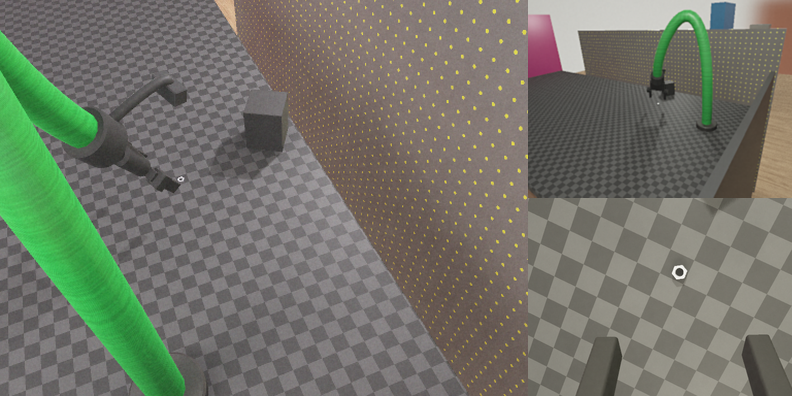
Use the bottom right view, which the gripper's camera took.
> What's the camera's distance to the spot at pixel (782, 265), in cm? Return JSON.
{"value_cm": 16.3}
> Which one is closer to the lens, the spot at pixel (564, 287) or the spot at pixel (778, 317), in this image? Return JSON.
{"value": "spot at pixel (778, 317)"}
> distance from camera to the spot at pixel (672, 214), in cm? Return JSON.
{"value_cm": 17.2}
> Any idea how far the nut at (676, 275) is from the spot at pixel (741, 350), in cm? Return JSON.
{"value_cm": 7.5}
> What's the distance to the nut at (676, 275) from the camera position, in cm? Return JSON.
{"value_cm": 17.3}
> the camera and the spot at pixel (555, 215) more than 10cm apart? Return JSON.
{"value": true}
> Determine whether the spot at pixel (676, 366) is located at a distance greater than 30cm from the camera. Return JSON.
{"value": false}
